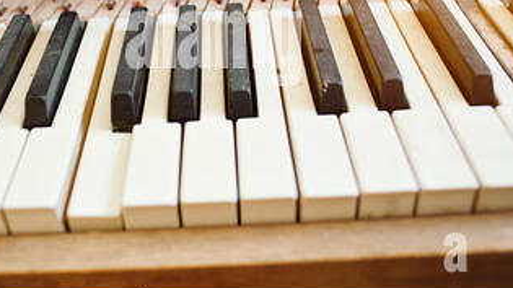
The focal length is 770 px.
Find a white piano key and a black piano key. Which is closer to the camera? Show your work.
White piano key: at (155, 144), depth ~ 37.6 cm
Black piano key: at (132, 72), depth ~ 41.7 cm
Comparison: 37.6 < 41.7
Answer: white piano key
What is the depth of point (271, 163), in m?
0.359
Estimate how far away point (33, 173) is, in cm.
36.6
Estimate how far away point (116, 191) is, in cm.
36.0
